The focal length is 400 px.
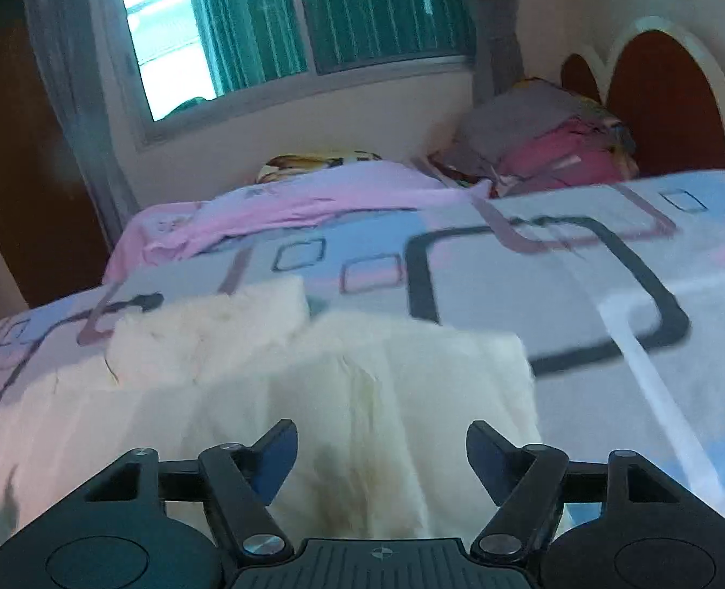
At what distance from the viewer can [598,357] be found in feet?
0.876

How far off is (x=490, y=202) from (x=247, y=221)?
0.417 meters

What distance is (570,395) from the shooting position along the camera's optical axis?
0.810ft

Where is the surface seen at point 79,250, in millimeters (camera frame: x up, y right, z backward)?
(273, -1537, -1789)

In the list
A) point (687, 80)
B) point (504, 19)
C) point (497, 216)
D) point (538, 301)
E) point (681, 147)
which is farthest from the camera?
point (504, 19)

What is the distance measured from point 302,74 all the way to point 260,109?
0.247 meters

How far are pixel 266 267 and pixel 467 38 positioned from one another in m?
1.692

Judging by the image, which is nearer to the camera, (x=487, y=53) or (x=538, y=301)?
(x=538, y=301)

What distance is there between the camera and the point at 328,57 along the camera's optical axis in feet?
5.299

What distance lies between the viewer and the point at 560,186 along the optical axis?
1104 millimetres

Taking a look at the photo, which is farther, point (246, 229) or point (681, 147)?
point (681, 147)

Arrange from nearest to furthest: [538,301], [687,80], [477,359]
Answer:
[477,359] < [538,301] < [687,80]

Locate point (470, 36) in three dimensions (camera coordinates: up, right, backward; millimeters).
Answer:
(1219, 478, -1553)

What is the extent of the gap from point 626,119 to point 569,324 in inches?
54.71

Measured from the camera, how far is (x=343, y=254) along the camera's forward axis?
0.485m

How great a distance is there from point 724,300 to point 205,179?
75.99 inches

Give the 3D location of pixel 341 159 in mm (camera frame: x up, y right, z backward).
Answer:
(531, -87, -1528)

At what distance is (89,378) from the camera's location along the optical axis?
1.091 feet

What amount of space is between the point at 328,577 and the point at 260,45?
1991 millimetres

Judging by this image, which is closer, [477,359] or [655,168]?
[477,359]

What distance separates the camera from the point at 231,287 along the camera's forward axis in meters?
0.477

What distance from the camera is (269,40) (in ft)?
5.110

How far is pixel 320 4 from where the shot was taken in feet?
4.845
